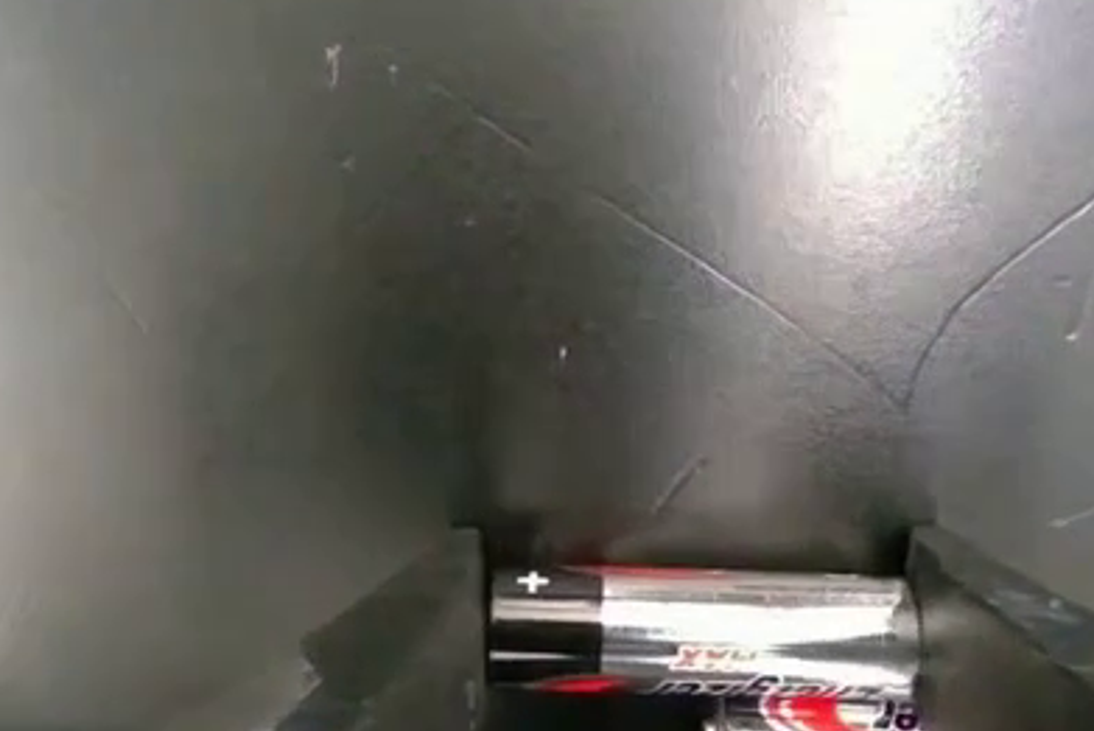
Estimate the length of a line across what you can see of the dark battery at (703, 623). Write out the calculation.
Physical size ≈ 1.5 cm
Edge pixels: (701, 696), (705, 573)
Size in pixels = √((705 − 701)² + (696 − 573)²) = 123 px
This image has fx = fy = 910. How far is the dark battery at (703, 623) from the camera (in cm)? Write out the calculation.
Depth = focal length × physical size ÷ size in pixels = 910 × 1.5 ÷ 123 = 11.1 cm
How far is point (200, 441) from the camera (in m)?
0.112
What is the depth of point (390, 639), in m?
0.076
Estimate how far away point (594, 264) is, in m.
0.106
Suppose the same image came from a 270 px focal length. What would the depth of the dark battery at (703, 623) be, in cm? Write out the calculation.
Depth = focal length × physical size ÷ size in pixels = 270 × 1.5 ÷ 123 = 3.3 cm
